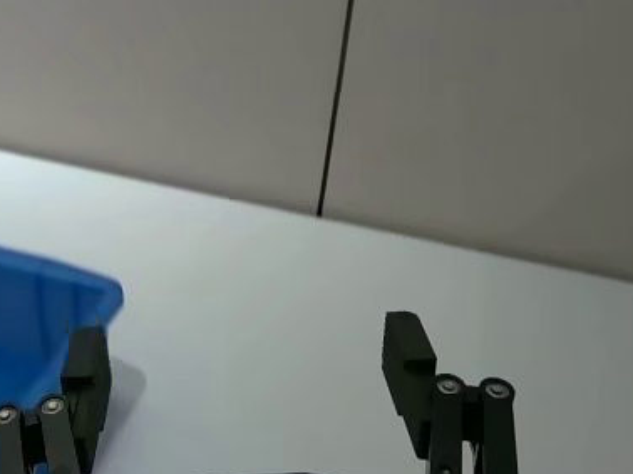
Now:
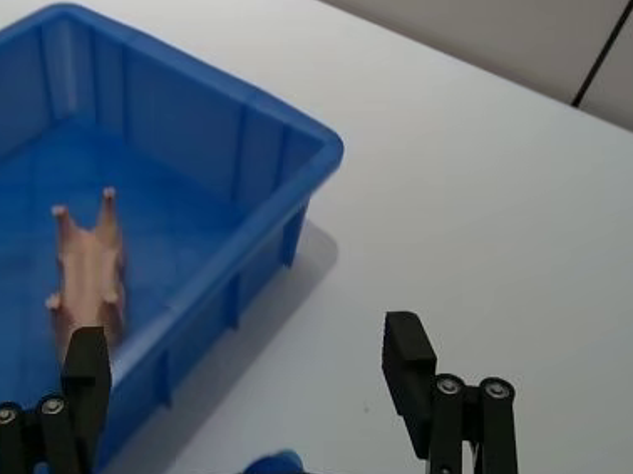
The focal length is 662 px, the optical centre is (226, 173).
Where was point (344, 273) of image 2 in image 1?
[151, 396]
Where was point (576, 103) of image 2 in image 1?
[319, 212]
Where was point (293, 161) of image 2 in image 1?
[86, 311]
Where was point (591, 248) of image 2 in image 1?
[343, 325]
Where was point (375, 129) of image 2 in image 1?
[161, 270]
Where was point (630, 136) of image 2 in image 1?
[359, 231]
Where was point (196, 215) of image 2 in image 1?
[14, 379]
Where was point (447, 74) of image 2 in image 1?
[213, 213]
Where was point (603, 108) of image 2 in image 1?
[336, 214]
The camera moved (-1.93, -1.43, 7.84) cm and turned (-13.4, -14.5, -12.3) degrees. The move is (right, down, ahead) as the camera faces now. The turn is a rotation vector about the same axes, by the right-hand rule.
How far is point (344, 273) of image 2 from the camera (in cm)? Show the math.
Same point in image 1: (151, 396)
Lens distortion: small
With the camera's turn undone = (151, 396) rotated by (13.4, 14.5, 12.3) degrees = (291, 231)
Parallax in x = 291 - 344 = -53 px
Pixels from centre = 291 - 226 = 65 px
Depth = (focal length · move right - pixels from centre · move ahead) / parallax = (662 · (-1.93) - 65 · 7.84) / (-53) = (-1277.66 - 509.6) / (-53) = -1787.26 / (-53) = 33.7 cm
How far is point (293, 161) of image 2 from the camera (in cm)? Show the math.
Same point in image 1: (86, 311)
Lens distortion: small
With the camera's turn undone = (86, 311) rotated by (13.4, 14.5, 12.3) degrees = (247, 139)
Parallax in x = 247 - 293 = -46 px
Pixels from centre = 247 - 226 = 21 px
Depth = (focal length · move right - pixels from centre · move ahead) / parallax = (662 · (-1.93) - 21 · 7.84) / (-46) = (-1277.66 - 164.64) / (-46) = -1442.3 / (-46) = 31.4 cm
